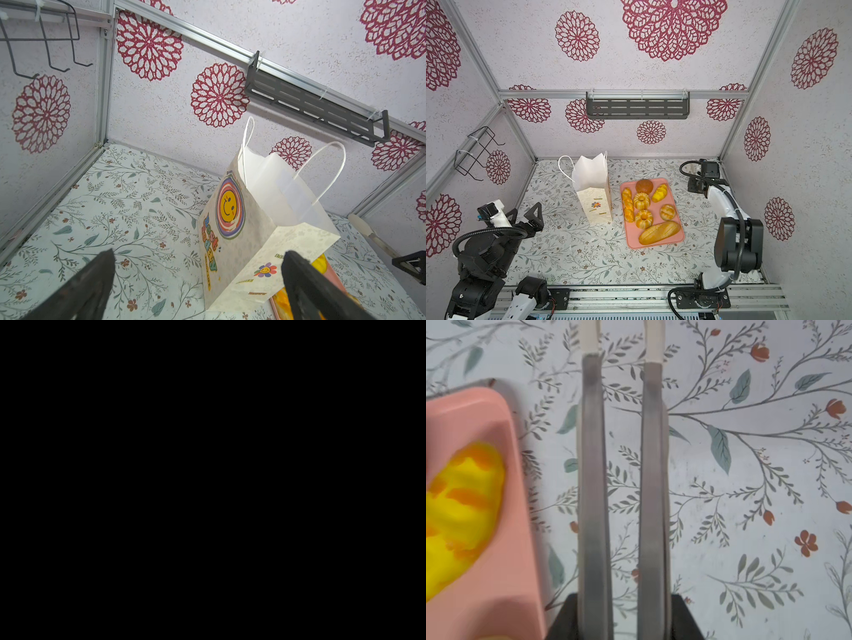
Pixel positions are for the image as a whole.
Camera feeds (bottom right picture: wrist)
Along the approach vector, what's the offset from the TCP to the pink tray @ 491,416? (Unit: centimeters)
18.1

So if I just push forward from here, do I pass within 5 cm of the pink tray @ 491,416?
No.

